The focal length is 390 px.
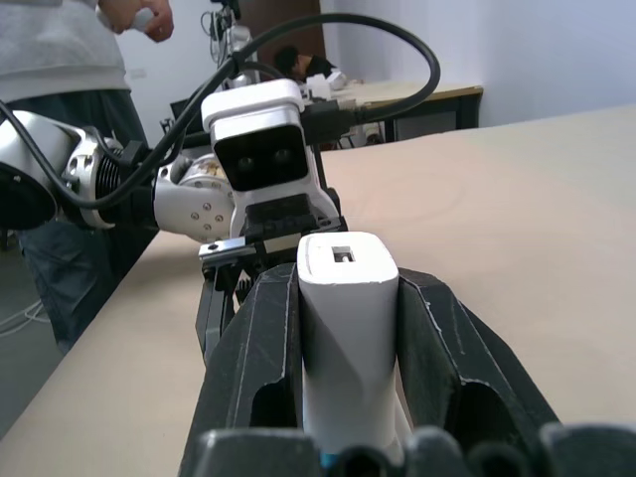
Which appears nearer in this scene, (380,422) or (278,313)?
(278,313)

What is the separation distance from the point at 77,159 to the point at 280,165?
173 mm

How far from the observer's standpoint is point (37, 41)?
0.73m

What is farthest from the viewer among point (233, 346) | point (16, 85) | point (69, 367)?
point (16, 85)

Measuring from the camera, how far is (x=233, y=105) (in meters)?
0.17

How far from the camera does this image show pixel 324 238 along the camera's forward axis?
10.1 centimetres

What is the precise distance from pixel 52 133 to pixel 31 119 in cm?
1.5

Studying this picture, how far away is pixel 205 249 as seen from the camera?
0.19m

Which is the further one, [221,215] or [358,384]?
[221,215]

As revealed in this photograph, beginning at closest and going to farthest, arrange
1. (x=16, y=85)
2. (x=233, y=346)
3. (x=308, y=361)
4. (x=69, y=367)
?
(x=233, y=346) < (x=308, y=361) < (x=69, y=367) < (x=16, y=85)

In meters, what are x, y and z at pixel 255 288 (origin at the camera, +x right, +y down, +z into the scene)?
(-0.012, 0.010, 0.081)

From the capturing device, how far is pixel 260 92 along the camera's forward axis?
17.4 cm

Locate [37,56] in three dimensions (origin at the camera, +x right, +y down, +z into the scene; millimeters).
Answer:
(-522, -346, 734)

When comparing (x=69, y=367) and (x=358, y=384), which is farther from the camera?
(x=69, y=367)

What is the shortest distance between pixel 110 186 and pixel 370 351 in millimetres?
253

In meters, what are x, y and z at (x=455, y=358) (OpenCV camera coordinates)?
(0.023, 0.019, 0.062)

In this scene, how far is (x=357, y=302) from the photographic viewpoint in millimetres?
80

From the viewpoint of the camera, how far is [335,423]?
92 mm

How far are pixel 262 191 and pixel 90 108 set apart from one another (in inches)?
31.11

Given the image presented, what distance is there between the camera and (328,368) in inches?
3.40

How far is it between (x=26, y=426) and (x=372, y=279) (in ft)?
0.66

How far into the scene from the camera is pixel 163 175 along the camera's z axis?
0.28 m
